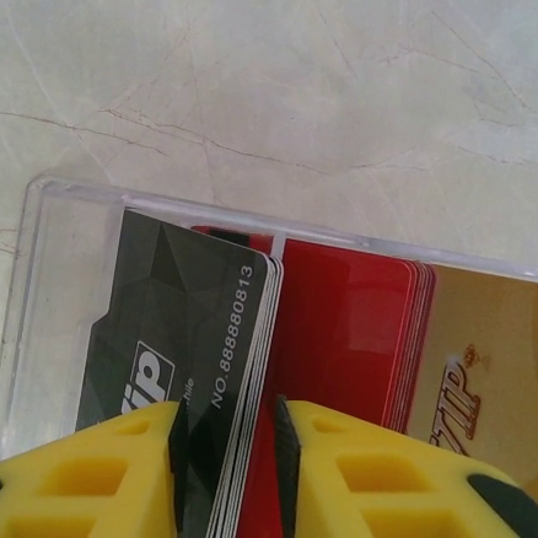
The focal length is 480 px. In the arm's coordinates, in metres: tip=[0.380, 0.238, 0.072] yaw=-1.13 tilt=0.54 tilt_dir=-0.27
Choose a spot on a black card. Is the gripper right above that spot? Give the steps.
Black card: pixel (170, 318)
Spot straight below the gripper: (231, 427)
Gap right in the image ≈ -0.008 m
Gap up in the image ≈ 0.019 m
Image right, in the arm's axes = (cos(yaw), sin(yaw)) = (cos(-1.13), sin(-1.13)) = (0.427, -0.904)
Image up, in the arm's axes = (-sin(yaw), cos(yaw)) = (0.904, 0.427)
Move = gap right * image right + gap up * image up = -0.008 * (0.427, -0.904) + 0.019 * (0.904, 0.427) = (0.014, 0.015) m
New position = tip + move = (0.380, 0.238) + (0.014, 0.015) = (0.394, 0.253) m
Length of the move = sqrt(0.014^2 + 0.015^2) = 0.021 m
Lined up (within 0.02 m)? 0.021 >= 0.02, so no
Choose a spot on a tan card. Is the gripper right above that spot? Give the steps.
Tan card: pixel (525, 367)
Spot straight below the gripper: (231, 427)
Gap right in the image ≈ 0.059 m
Gap up in the image ≈ 0.009 m
Image right, in the arm's axes = (cos(yaw), sin(yaw)) = (cos(-1.13), sin(-1.13)) = (0.427, -0.904)
Image up, in the arm's axes = (-sin(yaw), cos(yaw)) = (0.904, 0.427)
Move = gap right * image right + gap up * image up = 0.059 * (0.427, -0.904) + 0.009 * (0.904, 0.427) = (0.033, -0.049) m
New position = tip + move = (0.380, 0.238) + (0.033, -0.049) = (0.413, 0.189) m
Length of the move = sqrt(0.033^2 + (-0.049)^2) = 0.059 m
Lined up (within 0.02 m)? 0.059 >= 0.02, so no
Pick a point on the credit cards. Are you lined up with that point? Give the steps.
Credit cards: pixel (328, 331)
Spot straight below the gripper: (231, 427)
Gap right in the image ≈ 0.021 m
Gap up in the image ≈ 0.017 m
Image right, in the arm's axes = (cos(yaw), sin(yaw)) = (cos(-1.13), sin(-1.13)) = (0.427, -0.904)
Image up, in the arm's axes = (-sin(yaw), cos(yaw)) = (0.904, 0.427)
Move = gap right * image right + gap up * image up = 0.021 * (0.427, -0.904) + 0.017 * (0.904, 0.427) = (0.024, -0.012) m
New position = tip + move = (0.380, 0.238) + (0.024, -0.012) = (0.404, 0.226) m
Length of the move = sqrt(0.024^2 + (-0.012)^2) = 0.027 m
Lined up (within 0.02 m)? 0.027 >= 0.02, so no
